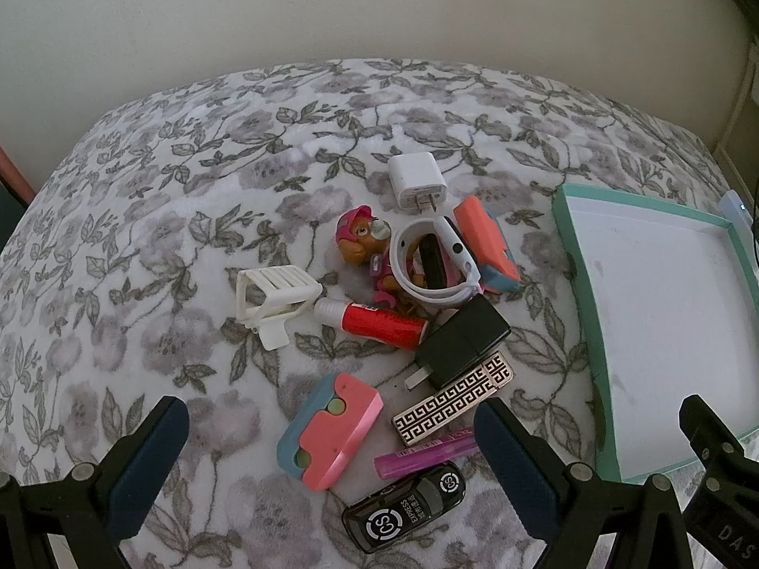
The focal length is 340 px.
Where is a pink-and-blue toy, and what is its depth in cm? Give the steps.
Location: (328, 429)
Endpoints: (299, 410), (358, 449)
Span in pixels = sqrt((358 - 299)^2 + (449 - 410)^2) = 71 px
Real span: about 4.1 cm
Depth = focal length * real span / span in pixels = 340 * 4.1 / 71 = 19.6 cm
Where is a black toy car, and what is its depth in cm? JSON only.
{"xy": [405, 506], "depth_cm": 14.9}
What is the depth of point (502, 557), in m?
0.141
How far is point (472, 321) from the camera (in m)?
0.175
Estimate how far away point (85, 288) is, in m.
0.303
